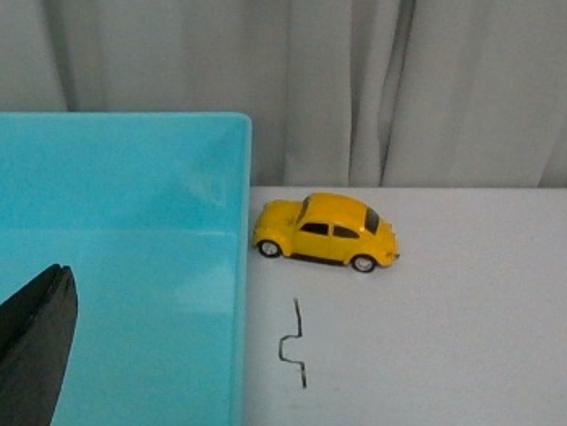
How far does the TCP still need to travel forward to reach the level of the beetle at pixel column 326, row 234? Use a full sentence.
The remaining forward travel before the fingers are even with the beetle at pixel column 326, row 234 is 28.3 centimeters.

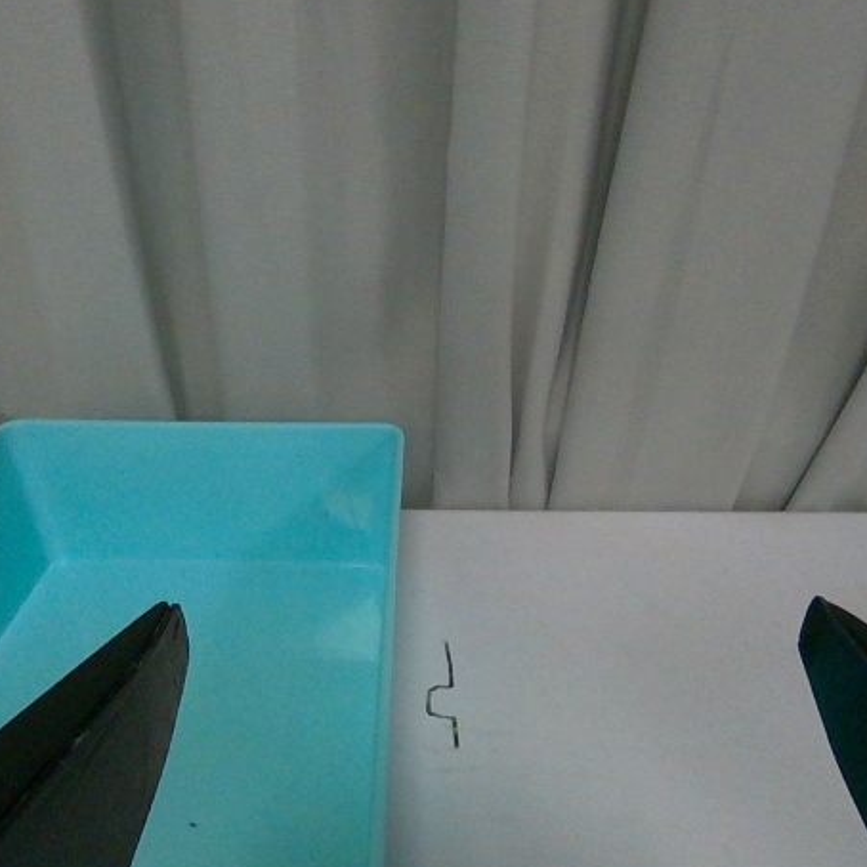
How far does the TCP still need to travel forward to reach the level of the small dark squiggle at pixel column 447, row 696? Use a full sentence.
The remaining forward travel before the fingers are even with the small dark squiggle at pixel column 447, row 696 is 21.5 centimeters.

